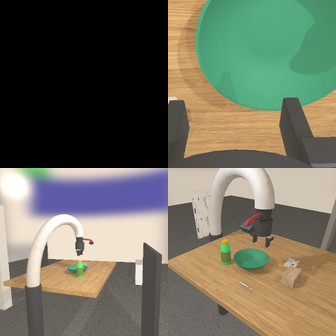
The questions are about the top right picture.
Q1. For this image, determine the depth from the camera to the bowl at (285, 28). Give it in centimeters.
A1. About 23.4 cm

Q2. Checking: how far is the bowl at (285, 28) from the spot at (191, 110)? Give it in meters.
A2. About 0.172 m

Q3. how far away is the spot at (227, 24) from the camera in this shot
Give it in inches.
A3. About 8.5 in

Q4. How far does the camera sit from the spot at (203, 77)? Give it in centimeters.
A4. About 26.7 cm

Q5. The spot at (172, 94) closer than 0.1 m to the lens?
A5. No

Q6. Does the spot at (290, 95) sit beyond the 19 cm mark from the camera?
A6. Yes

